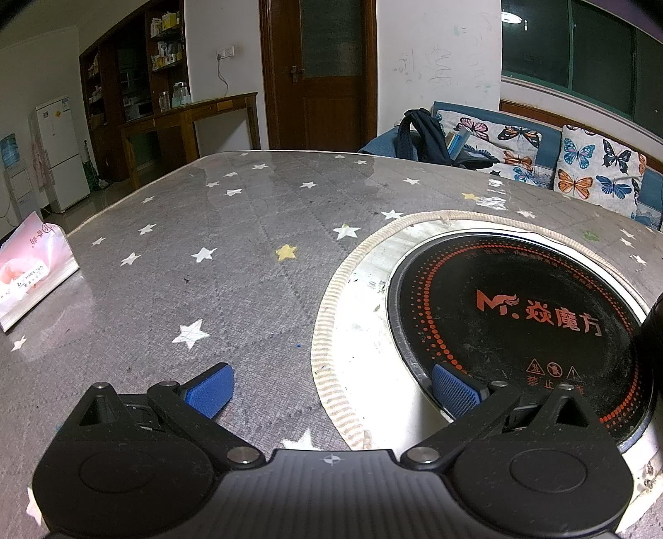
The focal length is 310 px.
**Question:** Tell me the distance from the viewpoint to the round black hotplate located at (518, 315).
**Answer:** 182 mm

**Question:** Let me know the depth of the point at (413, 328).
**Answer:** 178 mm

**Question:** Identify whichever of the point at (152, 372) and the point at (373, 67) lies farther from the camera.
**Answer:** the point at (373, 67)

